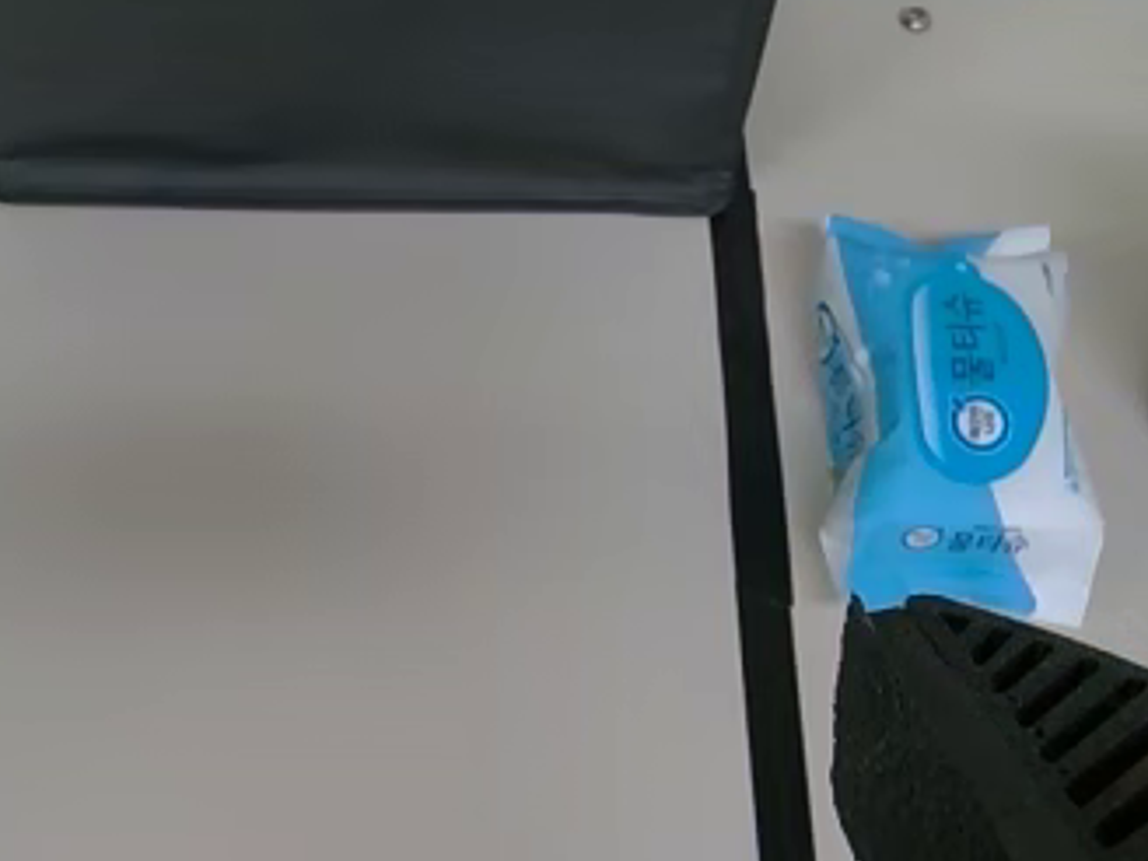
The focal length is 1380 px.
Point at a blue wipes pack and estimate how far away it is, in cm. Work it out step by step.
Location: (964, 498)
Edge pixels: (827, 425), (1065, 418)
Size in pixels = sqrt((1065 - 827)^2 + (425 - 418)^2) = 238 px
Physical size: about 7.9 cm
Distance from the camera = focal length * physical size / size in pixels = 1380 * 7.9 / 238 = 45.8 cm
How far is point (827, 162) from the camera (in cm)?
55.7
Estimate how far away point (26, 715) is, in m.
0.450
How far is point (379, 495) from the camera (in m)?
0.487
